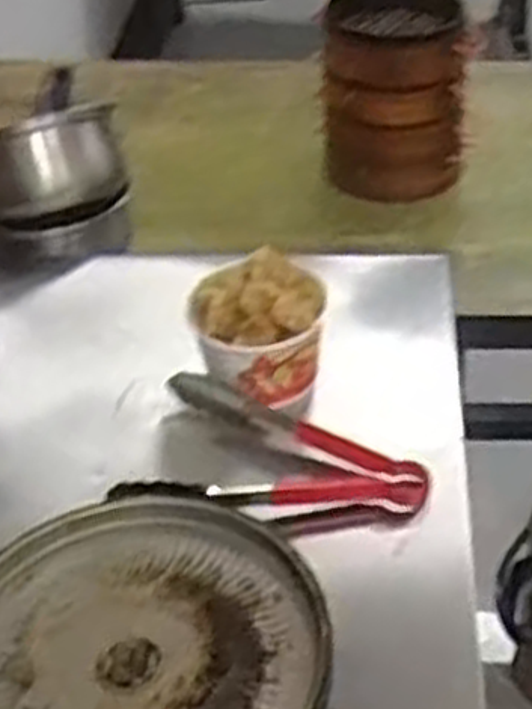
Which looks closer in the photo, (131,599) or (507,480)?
(131,599)

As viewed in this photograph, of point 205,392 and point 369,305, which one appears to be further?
point 369,305

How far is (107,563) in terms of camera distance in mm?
820

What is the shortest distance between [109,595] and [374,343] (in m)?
0.405

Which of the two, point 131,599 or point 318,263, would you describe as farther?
point 318,263

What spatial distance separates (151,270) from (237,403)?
28.8 cm

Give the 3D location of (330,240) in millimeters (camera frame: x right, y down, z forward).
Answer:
(75, -132, 1319)

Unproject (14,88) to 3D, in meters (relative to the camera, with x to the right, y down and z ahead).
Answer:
(-0.335, -0.356, 1.535)

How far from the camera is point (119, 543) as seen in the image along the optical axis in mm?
832

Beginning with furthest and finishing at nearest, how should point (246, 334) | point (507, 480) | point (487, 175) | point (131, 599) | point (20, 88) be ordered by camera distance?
point (507, 480)
point (20, 88)
point (487, 175)
point (246, 334)
point (131, 599)

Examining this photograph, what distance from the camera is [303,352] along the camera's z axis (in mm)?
964

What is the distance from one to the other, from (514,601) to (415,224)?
1.900 ft

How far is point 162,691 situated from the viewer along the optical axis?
0.739 m

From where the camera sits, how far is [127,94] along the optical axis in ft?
4.831

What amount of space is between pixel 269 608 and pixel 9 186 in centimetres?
56.8

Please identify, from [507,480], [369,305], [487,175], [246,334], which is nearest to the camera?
[246,334]

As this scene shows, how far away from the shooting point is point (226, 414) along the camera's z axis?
969 mm

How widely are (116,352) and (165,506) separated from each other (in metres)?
0.406

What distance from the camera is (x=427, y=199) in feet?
4.454

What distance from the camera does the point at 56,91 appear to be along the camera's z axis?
4.579ft

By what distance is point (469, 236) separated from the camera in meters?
1.309

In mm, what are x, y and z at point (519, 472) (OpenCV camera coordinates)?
(391, 181, 1771)

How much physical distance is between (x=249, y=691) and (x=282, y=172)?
2.863ft
